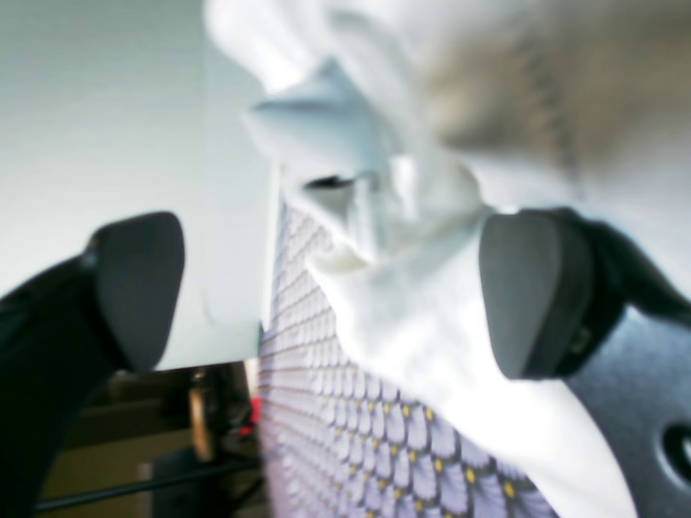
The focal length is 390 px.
Depth-wise, the surface at (288, 324) or the surface at (308, 424): which comes first?
=> surface at (308, 424)
How far away from the viewer does the surface at (145, 139) sit in centimetres? Just the number.
=> 54.0
Check if the surface at (260, 427) is closer to camera than the surface at (203, 103).
=> no
What distance is the surface at (33, 127) from the camera at in centimetres? Just the number.
=> 49.3
depth from camera for the surface at (364, 374)
(Unit: centimetres) Just the number.
=> 32.5
Estimate the true distance between the surface at (308, 424) and the surface at (364, 374). (Unit: centimetres) Just the number.
=> 19.1
